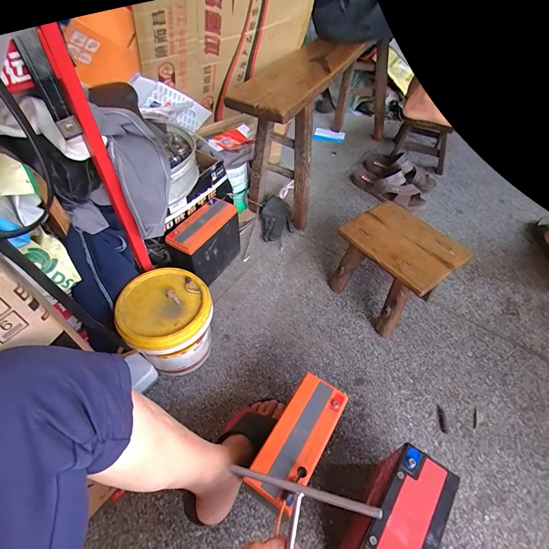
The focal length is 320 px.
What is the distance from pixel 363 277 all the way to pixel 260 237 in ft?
1.056

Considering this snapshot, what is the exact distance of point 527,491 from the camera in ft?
1.882

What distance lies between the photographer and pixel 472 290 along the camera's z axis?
87.7 centimetres

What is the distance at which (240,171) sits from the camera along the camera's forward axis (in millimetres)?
974

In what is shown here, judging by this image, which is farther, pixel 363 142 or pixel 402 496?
pixel 363 142

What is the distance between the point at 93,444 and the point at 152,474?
121mm

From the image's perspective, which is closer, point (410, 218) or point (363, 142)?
point (410, 218)

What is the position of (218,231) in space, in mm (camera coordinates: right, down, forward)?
(-138, -106, 791)

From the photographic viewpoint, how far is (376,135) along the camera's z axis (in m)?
1.473

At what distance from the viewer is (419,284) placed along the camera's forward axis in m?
0.627

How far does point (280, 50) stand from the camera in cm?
92.2

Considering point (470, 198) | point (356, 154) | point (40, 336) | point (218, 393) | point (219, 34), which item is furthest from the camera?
point (356, 154)

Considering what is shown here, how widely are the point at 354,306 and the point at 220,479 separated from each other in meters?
0.508

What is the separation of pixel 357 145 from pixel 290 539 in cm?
142.7

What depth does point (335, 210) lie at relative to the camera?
109.6 centimetres

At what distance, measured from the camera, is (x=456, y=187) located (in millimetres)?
1241

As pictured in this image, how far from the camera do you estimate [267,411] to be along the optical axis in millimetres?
613

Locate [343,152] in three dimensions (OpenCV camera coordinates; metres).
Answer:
(0.293, -0.525, 1.379)

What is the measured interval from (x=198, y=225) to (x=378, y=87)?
3.453 feet

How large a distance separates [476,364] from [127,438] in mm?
734

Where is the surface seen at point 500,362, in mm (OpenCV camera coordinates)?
(518, 202, 738)

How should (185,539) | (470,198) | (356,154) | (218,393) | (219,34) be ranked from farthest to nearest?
(356,154), (470,198), (219,34), (218,393), (185,539)

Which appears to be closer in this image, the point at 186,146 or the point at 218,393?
the point at 218,393
